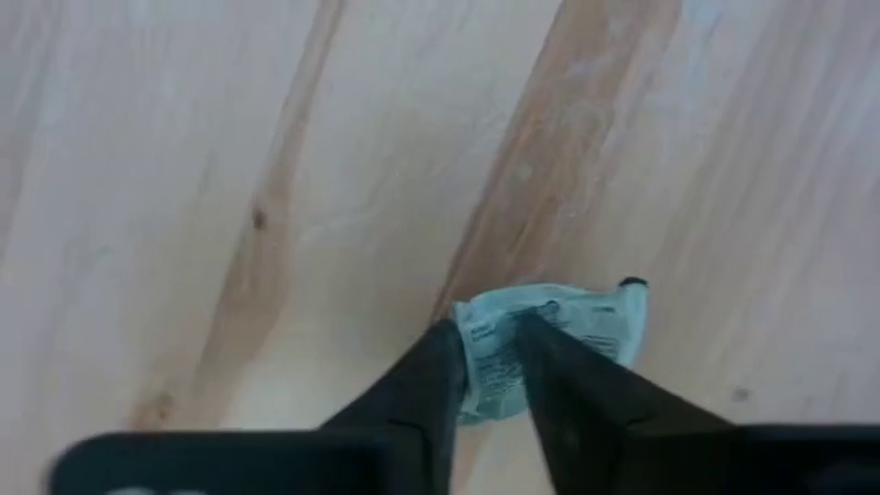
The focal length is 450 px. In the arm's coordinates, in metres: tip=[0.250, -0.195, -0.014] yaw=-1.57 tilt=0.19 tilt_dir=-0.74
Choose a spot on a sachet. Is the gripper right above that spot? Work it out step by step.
Sachet: pixel (498, 355)
Where the gripper would land: (484, 329)
Offset right in the picture ≈ 0.001 m
Offset up in the picture ≈ -0.001 m
Picture right, in the arm's axes = (cos(yaw), sin(yaw)) = (cos(-1.57), sin(-1.57)) = (0.001, -1.000)
Picture up, in the arm's axes = (-sin(yaw), cos(yaw)) = (1.000, 0.001)
Move = offset right × picture right + offset up × picture up = 0.001 × (0.001, -1.000) + (-0.001) × (1.000, 0.001) = (-0.001, -0.001) m
New position = tip + move = (0.250, -0.195) + (-0.001, -0.001) = (0.249, -0.196) m
Length of the move = √((-0.001)² + (-0.001)²) = 0.001 m
Lined up (within 0.02 m)? 0.001 < 0.02, so yes
